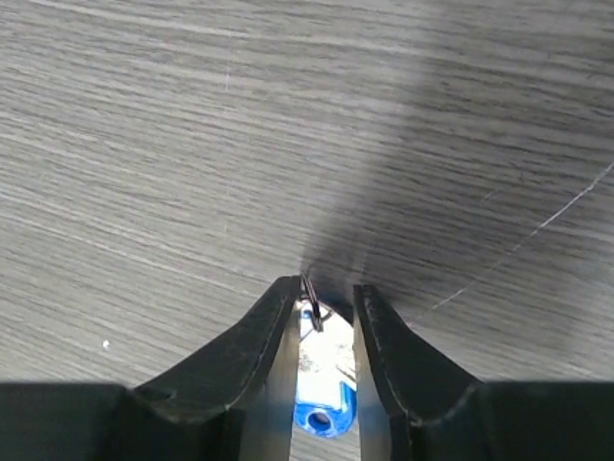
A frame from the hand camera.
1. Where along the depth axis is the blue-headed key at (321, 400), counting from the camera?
6.6 in
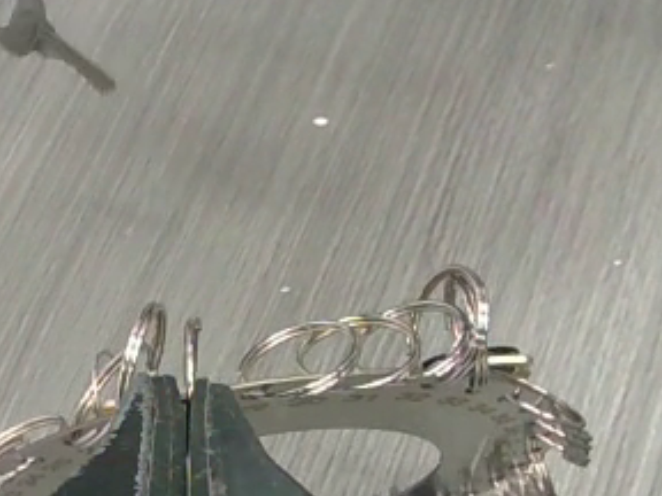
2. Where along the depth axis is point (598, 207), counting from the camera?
14.1 in
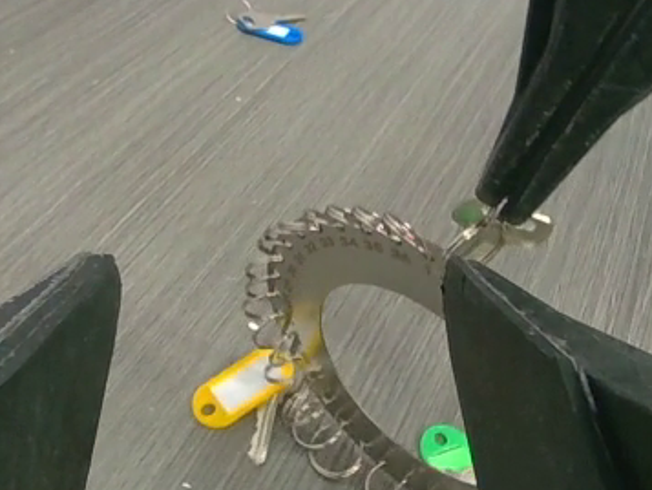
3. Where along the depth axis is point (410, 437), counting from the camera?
12.3 in
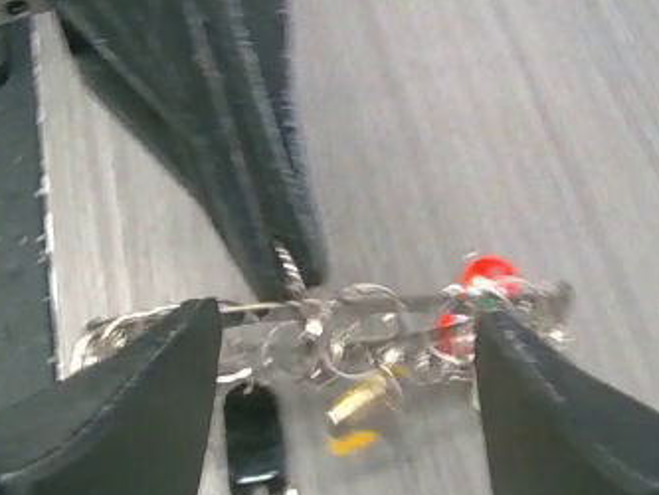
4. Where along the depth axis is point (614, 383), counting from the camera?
11.9 in
